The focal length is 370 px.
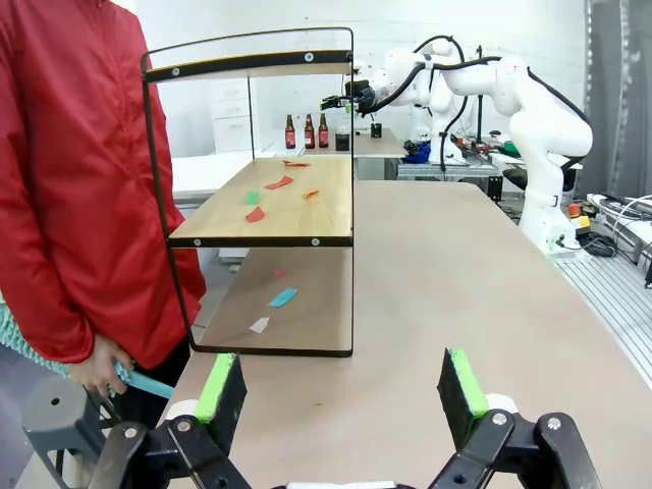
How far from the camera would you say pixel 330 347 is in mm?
457

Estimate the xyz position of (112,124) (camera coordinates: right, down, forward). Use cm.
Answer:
(-33.0, -19.1, 47.0)

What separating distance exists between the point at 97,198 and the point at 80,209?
0.029 meters

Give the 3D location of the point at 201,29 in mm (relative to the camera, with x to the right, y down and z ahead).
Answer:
(-1107, -1899, 2632)

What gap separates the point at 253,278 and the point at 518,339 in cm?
43.1

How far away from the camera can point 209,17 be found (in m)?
2.688

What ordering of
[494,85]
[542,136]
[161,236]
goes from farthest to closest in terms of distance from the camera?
1. [494,85]
2. [542,136]
3. [161,236]

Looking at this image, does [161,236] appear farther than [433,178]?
No

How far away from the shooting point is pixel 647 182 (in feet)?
10.437

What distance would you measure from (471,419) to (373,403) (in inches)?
11.72

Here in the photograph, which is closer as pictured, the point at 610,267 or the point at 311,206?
the point at 311,206

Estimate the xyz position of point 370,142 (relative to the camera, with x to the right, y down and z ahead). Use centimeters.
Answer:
(26.6, -72.9, 239.8)

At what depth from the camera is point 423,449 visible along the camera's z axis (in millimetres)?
313

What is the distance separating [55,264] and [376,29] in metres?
3.653

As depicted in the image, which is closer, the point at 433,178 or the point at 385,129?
the point at 433,178

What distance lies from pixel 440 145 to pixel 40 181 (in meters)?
1.986

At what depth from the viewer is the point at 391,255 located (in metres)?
0.684

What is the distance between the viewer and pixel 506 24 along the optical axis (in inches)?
125.74

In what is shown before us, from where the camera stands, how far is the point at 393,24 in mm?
3189

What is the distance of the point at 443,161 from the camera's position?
2.034 meters

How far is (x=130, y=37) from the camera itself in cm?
52.3

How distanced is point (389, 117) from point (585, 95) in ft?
8.961

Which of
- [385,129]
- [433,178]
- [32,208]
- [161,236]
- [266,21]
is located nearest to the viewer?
[32,208]
